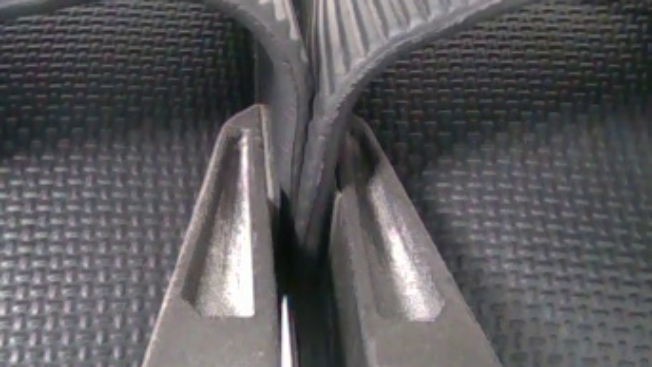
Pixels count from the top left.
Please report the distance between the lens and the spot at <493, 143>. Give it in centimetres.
Somewhere near 13.6 centimetres.
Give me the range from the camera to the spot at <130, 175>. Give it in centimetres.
11.8 centimetres, roughly.
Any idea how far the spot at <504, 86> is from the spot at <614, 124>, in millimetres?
Around 25 millimetres.
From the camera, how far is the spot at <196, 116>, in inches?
Its depth is about 5.0 inches.
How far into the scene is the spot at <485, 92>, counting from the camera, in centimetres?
Maybe 13.9 centimetres.
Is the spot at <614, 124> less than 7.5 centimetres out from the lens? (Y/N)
N
